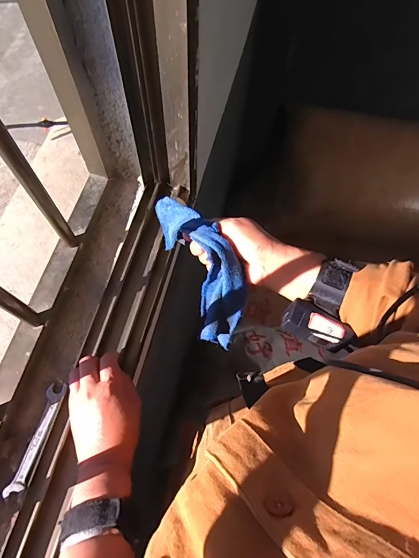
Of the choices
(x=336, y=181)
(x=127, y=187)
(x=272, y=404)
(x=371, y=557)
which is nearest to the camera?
(x=371, y=557)

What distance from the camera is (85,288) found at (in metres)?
0.50

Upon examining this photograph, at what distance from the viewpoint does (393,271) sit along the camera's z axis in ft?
1.11

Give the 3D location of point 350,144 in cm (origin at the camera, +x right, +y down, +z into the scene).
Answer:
(48.8, -46.6, 117.2)

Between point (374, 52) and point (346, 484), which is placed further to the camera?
point (374, 52)

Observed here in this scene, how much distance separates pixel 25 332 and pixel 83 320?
73 mm

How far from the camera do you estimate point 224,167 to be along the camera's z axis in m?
1.30

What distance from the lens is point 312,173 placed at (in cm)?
120.6

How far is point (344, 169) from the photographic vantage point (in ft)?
3.81

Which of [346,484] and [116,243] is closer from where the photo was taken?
[346,484]

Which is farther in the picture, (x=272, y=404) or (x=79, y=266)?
(x=79, y=266)

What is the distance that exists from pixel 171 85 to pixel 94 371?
1.088 ft

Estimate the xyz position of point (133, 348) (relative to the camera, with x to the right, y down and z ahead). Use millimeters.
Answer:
(-101, 92, 447)

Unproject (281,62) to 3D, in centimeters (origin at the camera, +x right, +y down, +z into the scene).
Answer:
(22.7, -68.0, 106.5)

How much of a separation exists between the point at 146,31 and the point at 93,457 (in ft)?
1.39

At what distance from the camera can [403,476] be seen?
0.15m

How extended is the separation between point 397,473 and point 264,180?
1250 millimetres

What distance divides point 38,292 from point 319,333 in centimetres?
36.7

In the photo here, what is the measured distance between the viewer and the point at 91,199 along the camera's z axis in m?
0.53

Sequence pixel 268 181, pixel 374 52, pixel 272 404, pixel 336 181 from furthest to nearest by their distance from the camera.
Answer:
pixel 374 52 → pixel 268 181 → pixel 336 181 → pixel 272 404

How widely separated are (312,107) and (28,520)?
1277 mm

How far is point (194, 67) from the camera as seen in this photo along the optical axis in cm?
35.5

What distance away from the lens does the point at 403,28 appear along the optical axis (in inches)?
54.65
